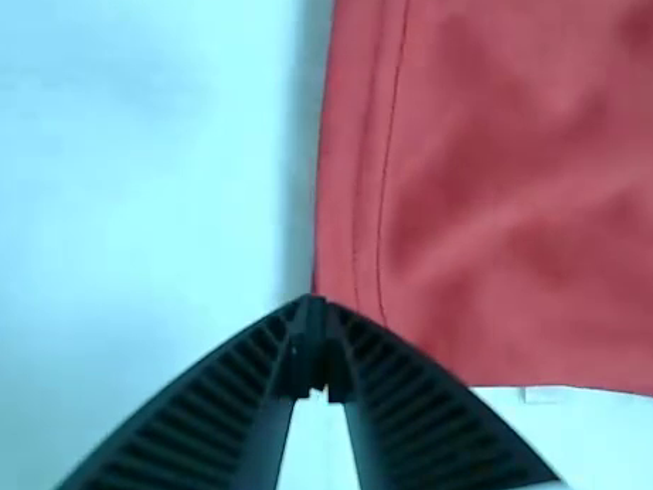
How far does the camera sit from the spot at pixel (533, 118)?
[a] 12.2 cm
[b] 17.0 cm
[b] 17.0 cm
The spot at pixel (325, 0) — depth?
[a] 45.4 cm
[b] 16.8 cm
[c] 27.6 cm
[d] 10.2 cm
[b] 16.8 cm
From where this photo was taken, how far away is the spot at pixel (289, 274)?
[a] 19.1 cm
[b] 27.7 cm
[a] 19.1 cm
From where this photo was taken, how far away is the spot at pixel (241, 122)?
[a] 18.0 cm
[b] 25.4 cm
[a] 18.0 cm
